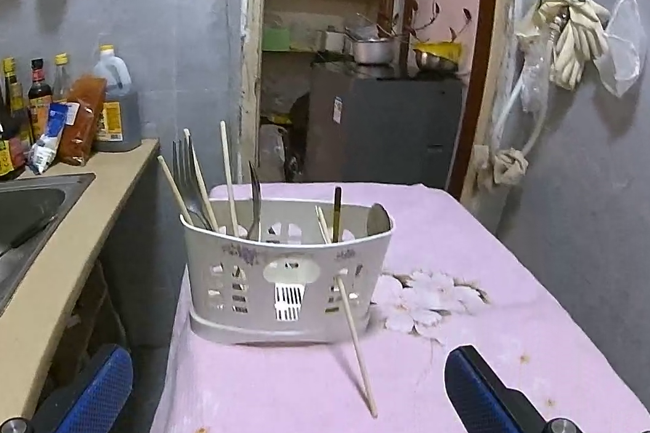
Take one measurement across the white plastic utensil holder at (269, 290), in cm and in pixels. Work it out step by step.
True size ≈ 17.5 cm
Opposite edges: (188, 272), (381, 269)
Apparent size = √((381 − 188)² + (272 − 269)²) = 193 px
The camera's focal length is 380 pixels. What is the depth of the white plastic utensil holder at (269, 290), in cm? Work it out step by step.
Depth = focal length × true size ÷ apparent size = 380 × 17.5 ÷ 193 = 34.5 cm
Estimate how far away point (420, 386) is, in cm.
32.2
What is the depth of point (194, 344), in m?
0.36
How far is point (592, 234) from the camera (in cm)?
73.0
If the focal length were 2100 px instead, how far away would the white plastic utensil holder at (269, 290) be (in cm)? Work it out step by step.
Depth = focal length × true size ÷ apparent size = 2100 × 17.5 ÷ 193 = 190.4 cm
